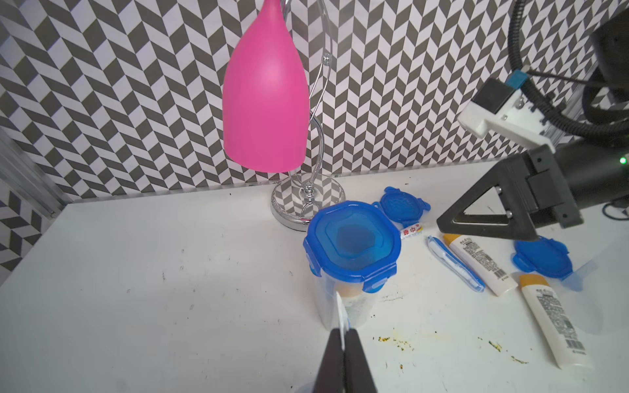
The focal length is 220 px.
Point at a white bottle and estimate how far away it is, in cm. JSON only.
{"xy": [560, 333], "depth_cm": 27.8}
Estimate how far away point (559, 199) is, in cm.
17.6
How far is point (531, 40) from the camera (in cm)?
46.4
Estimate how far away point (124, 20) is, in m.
0.300
